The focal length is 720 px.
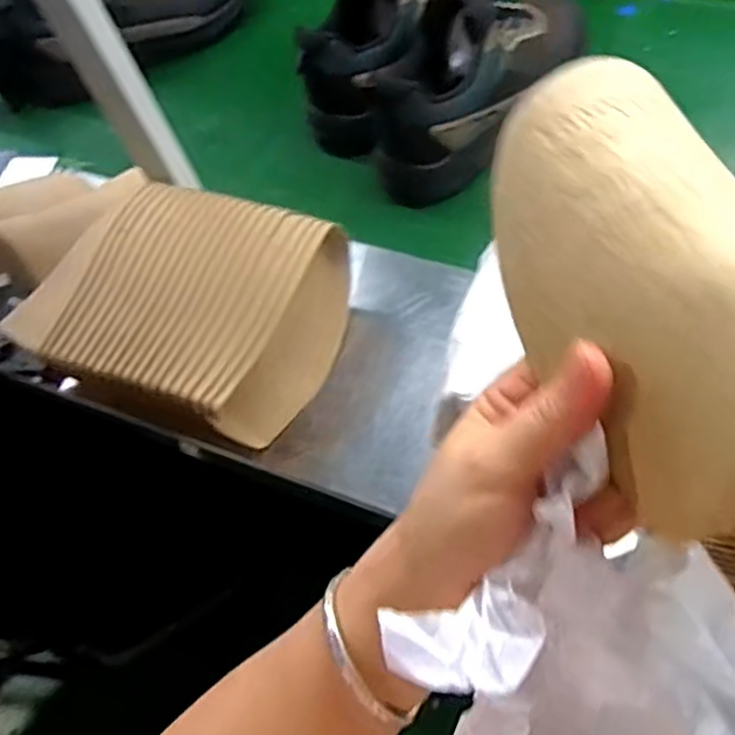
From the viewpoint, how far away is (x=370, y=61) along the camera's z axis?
732mm

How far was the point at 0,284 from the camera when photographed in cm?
76.8

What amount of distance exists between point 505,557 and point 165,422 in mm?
531

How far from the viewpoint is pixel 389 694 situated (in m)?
0.297

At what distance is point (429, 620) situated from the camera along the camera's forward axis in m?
0.250

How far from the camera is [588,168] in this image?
0.236 metres

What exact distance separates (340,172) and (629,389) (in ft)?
2.058

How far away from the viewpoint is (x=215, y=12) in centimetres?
97.0

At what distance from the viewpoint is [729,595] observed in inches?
12.68

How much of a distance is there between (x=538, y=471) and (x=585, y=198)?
0.095m

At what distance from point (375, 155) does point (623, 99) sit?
0.522 meters

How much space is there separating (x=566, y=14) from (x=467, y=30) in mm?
203

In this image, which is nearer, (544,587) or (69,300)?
(544,587)

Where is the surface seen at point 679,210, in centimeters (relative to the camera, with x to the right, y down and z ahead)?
(10.2, -5.1, 21.6)

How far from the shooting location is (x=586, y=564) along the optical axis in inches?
9.58

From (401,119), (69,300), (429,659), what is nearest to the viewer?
(429,659)

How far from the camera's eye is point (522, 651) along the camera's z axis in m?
0.245

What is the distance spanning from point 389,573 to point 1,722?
1.274 metres

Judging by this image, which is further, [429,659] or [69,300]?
[69,300]

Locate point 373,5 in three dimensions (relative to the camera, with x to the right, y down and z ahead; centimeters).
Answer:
(1.2, -39.9, 77.1)

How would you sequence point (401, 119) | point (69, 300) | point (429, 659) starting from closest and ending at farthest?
1. point (429, 659)
2. point (69, 300)
3. point (401, 119)

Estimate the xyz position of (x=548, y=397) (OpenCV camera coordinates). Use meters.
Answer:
(0.061, 0.009, 0.232)
